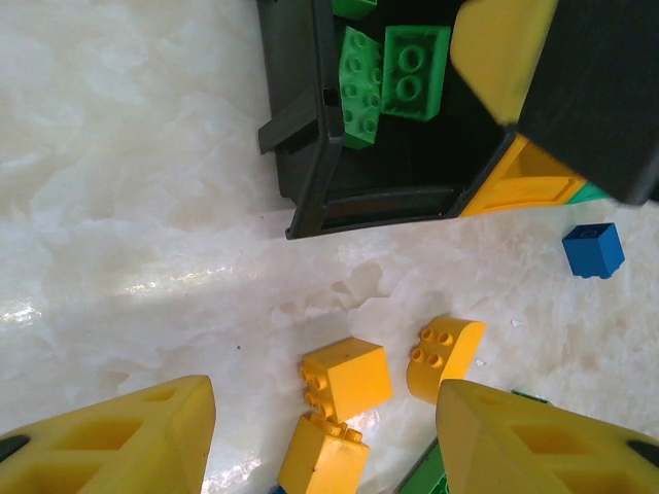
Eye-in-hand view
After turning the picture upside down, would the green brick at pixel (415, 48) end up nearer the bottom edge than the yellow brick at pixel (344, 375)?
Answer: yes
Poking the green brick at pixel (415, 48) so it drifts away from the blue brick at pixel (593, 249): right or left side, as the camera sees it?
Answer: right
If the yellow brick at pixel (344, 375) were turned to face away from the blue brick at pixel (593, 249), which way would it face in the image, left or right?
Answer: left
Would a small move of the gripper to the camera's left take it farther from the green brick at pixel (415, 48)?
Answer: yes
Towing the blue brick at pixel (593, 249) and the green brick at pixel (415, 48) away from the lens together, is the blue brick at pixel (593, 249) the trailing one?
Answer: no
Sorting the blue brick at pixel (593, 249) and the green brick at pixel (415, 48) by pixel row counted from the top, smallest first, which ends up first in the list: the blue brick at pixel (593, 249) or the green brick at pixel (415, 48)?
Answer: the green brick
